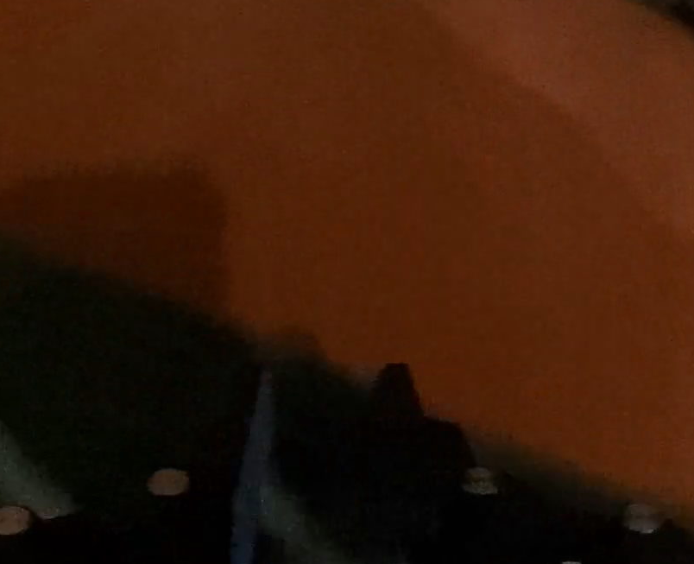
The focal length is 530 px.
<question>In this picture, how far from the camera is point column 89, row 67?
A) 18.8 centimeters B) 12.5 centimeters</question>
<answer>A) 18.8 centimeters</answer>
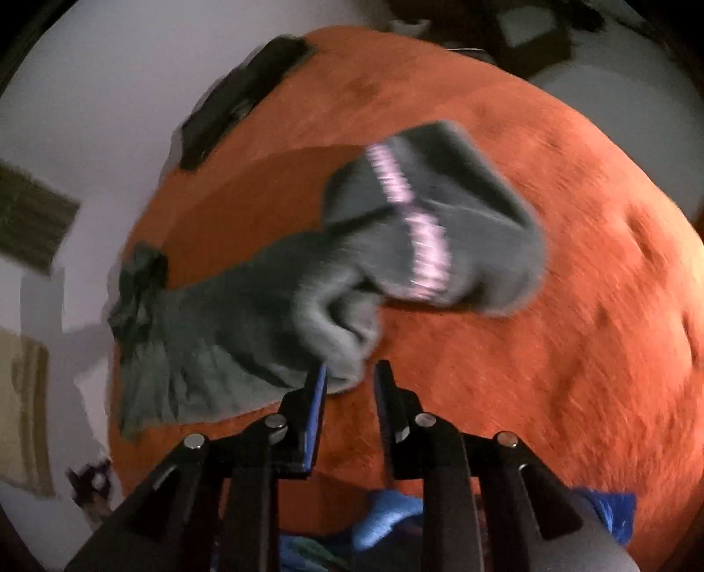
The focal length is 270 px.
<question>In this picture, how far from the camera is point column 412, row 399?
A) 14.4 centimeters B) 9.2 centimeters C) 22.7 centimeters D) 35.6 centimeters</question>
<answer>B) 9.2 centimeters</answer>
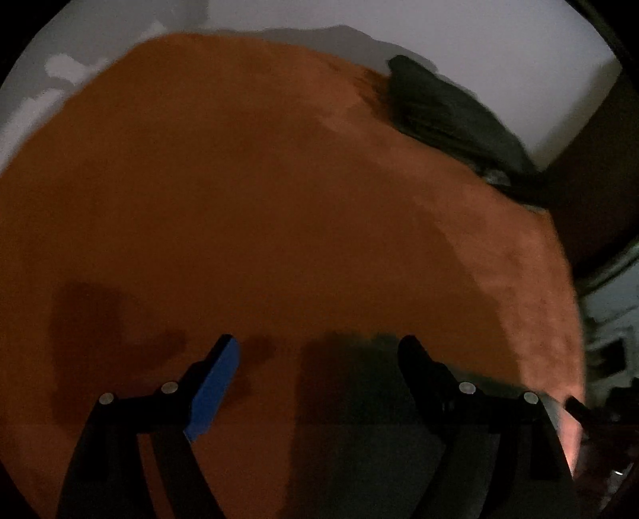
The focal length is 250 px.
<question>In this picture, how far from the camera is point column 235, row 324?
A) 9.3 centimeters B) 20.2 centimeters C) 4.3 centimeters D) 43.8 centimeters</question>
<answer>B) 20.2 centimeters</answer>
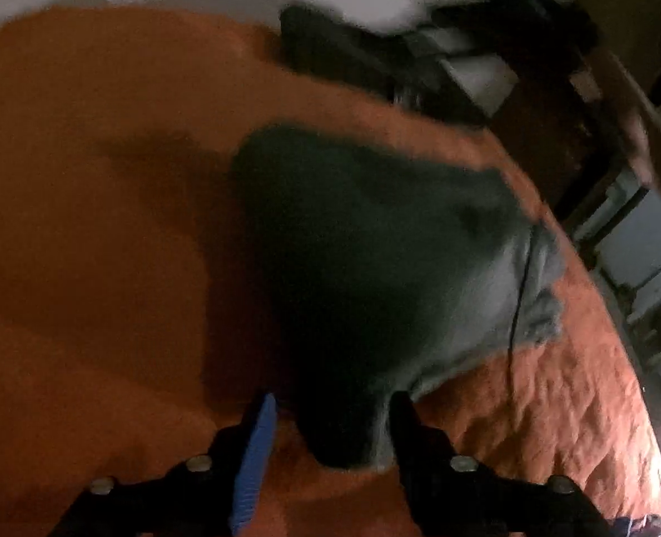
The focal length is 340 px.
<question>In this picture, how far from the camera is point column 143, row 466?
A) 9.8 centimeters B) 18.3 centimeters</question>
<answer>B) 18.3 centimeters</answer>
